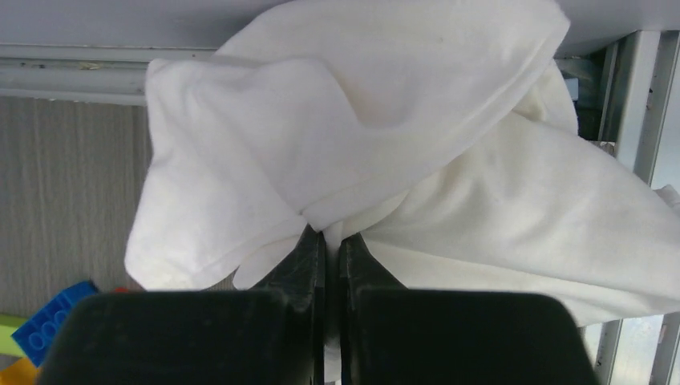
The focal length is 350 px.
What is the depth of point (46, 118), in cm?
25.1
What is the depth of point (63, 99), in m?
0.25
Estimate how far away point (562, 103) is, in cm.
15.2
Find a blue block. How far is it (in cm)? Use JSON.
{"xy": [34, 334], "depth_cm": 25.0}
